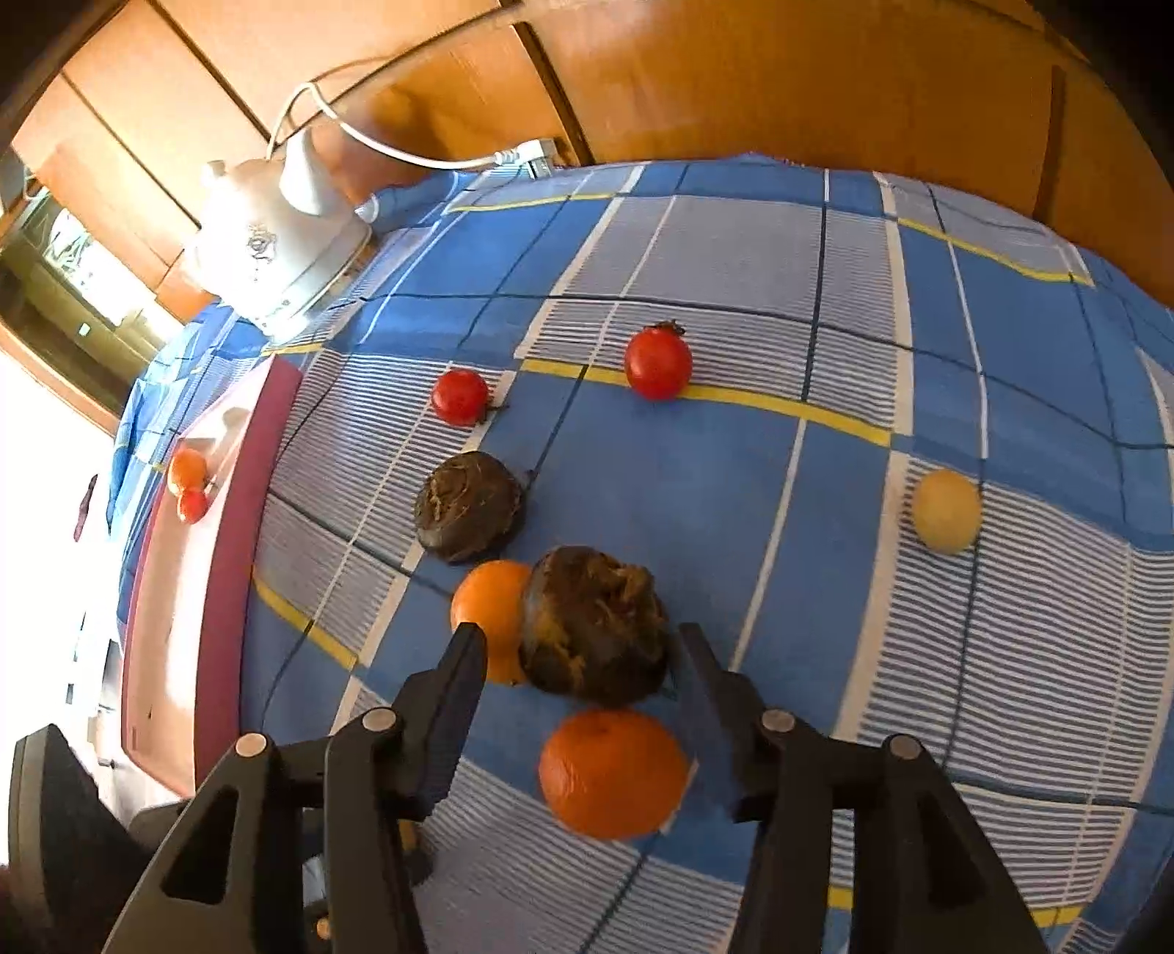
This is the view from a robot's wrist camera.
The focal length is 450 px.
Query: Tell me how wide the dark brown wrinkled fruit at (x=593, y=614) is. Report lengths in meters. Reply in plain English.
Result: Probably around 0.037 m.
Query: which of the pale yellow fruit at (x=947, y=505) and the white kettle at (x=279, y=233) does the camera see from farther away
Reply in plain English.
Result: The white kettle is farther.
Query: distance camera the dark brown wrinkled fruit at (x=593, y=614)
Report lengths in meters. Reply in plain English.
Result: Depth: 0.113 m.
